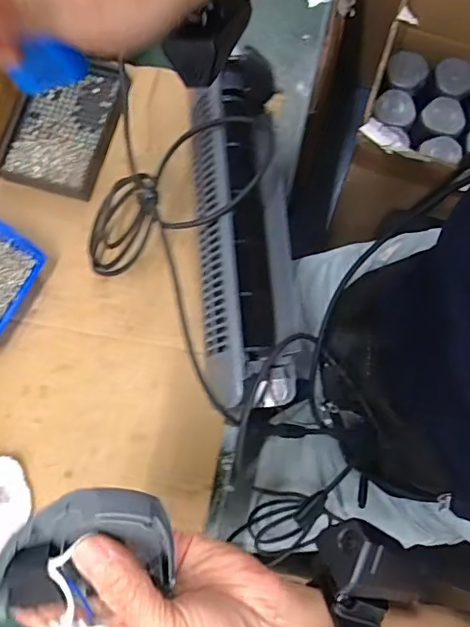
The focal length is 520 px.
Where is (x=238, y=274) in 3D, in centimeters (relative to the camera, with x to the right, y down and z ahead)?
(0.3, -3.1, 39.7)

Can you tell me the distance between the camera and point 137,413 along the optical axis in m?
0.446

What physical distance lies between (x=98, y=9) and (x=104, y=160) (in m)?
0.300

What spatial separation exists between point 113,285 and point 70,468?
6.32 inches

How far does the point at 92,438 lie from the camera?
44.3 cm

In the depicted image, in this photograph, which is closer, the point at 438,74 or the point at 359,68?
the point at 438,74

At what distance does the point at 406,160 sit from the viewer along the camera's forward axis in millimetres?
707

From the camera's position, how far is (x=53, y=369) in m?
0.459

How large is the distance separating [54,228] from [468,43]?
0.842 meters

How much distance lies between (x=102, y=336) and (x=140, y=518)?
0.262 meters

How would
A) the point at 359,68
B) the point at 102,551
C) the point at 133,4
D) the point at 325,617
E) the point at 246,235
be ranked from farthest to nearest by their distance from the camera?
the point at 359,68
the point at 246,235
the point at 325,617
the point at 102,551
the point at 133,4

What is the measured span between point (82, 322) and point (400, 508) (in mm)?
379

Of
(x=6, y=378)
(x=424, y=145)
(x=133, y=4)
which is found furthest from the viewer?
(x=424, y=145)

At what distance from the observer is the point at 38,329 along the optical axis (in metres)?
0.469

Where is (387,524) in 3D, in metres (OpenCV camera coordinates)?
(0.167, 0.228, 0.572)

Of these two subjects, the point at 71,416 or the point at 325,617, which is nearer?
the point at 325,617

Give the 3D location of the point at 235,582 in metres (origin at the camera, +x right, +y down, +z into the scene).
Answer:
(0.000, 0.134, 0.267)

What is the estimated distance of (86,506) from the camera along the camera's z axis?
8.88 inches

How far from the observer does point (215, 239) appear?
16.04 inches

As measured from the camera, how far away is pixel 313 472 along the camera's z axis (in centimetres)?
58.7

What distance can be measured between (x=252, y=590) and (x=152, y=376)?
0.728 ft

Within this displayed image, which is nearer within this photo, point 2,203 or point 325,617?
point 325,617

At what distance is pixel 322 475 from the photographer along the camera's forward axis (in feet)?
1.915
